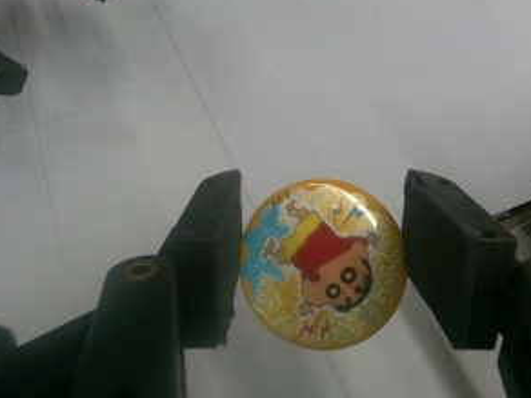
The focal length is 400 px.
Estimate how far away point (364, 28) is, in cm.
27.2
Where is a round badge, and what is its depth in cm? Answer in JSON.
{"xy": [322, 257], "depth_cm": 8.4}
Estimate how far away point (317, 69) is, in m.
0.251
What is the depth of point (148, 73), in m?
0.245
